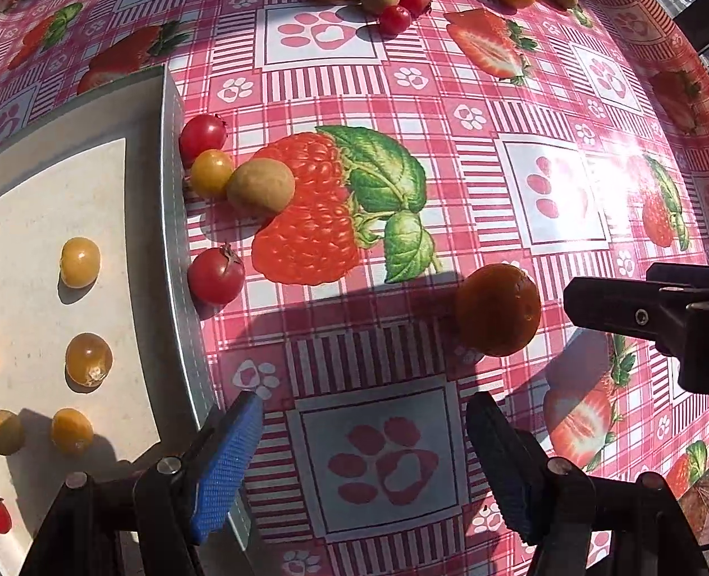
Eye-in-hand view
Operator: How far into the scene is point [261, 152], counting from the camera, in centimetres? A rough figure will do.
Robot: Looks like 16 centimetres.
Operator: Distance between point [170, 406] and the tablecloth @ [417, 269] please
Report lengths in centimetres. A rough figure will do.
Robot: I'd say 13 centimetres.
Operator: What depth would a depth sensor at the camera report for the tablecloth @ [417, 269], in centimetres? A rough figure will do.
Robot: The camera is 15 centimetres from the tablecloth @ [417, 269].
